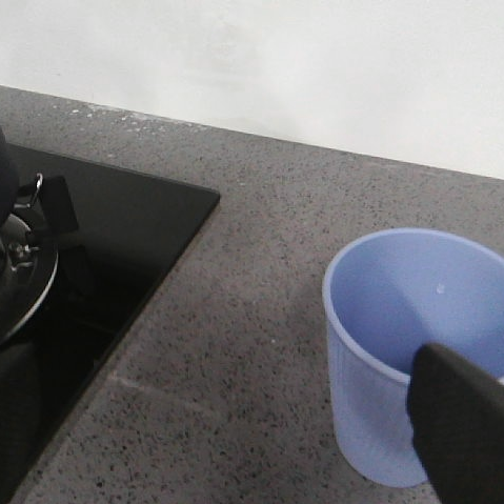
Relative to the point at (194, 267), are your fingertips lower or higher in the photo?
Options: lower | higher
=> lower
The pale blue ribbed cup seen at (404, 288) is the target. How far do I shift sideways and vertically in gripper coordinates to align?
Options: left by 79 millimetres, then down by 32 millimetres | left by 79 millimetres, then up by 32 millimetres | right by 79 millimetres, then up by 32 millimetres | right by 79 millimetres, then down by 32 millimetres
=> right by 79 millimetres, then down by 32 millimetres
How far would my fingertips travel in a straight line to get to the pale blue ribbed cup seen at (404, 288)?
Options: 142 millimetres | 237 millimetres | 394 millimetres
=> 142 millimetres
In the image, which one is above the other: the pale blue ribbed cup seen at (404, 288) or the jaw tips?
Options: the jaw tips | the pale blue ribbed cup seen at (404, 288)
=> the pale blue ribbed cup seen at (404, 288)
